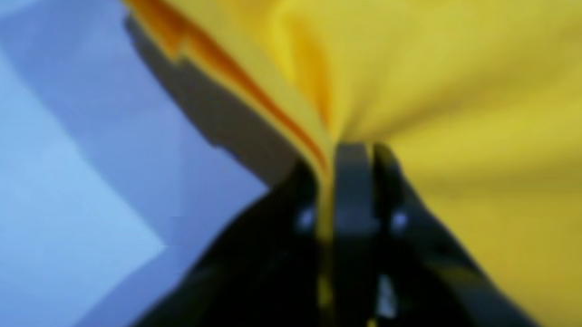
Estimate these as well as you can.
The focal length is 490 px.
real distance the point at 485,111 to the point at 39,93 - 12.6 centimeters
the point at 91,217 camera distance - 12.8 centimeters
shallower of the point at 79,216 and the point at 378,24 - the point at 79,216
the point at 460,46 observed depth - 15.4 centimeters
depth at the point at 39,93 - 13.1 centimeters
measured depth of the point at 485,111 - 15.3 centimeters
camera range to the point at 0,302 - 12.1 centimeters
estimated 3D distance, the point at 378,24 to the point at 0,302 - 12.4 centimeters
